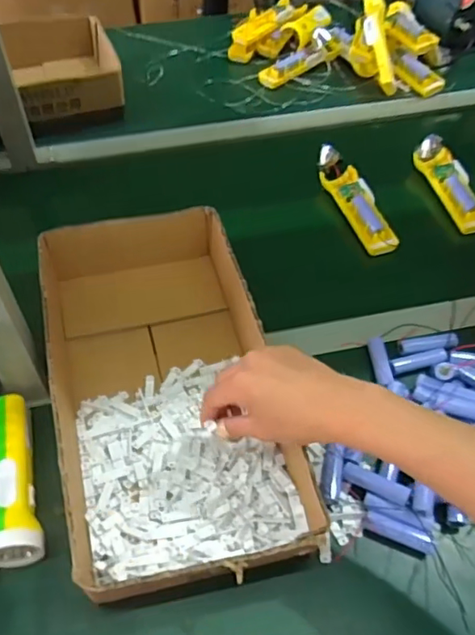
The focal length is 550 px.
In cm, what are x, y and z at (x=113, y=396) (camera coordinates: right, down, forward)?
(-13.7, 8.8, 59.3)

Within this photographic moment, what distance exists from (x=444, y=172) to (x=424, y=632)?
630 mm

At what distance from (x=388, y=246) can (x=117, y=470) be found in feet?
1.480

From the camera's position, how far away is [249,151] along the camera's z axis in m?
1.059

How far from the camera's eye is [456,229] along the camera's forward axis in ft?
2.701

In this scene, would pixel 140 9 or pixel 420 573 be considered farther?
pixel 140 9

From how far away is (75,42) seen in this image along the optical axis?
1052 mm

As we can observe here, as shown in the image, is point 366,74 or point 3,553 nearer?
point 3,553

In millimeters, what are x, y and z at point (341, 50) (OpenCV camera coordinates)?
(191, -489, 1101)

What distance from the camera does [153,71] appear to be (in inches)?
41.73

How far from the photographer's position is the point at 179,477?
1.732 feet

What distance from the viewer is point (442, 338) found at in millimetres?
655

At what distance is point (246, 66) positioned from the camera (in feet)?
3.587

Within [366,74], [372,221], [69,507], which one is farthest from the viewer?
[366,74]

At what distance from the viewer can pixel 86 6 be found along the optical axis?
2.344m

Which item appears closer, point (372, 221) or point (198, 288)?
point (198, 288)

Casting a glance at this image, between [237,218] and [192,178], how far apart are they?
4.56 inches

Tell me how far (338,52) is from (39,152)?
592mm

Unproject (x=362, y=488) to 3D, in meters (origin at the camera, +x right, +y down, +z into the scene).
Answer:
(0.124, 0.169, 0.534)

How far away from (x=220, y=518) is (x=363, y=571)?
5.68 inches

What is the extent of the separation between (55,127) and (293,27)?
482 millimetres

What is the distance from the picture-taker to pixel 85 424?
571 mm

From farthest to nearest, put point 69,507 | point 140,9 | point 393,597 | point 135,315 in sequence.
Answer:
point 140,9
point 135,315
point 393,597
point 69,507
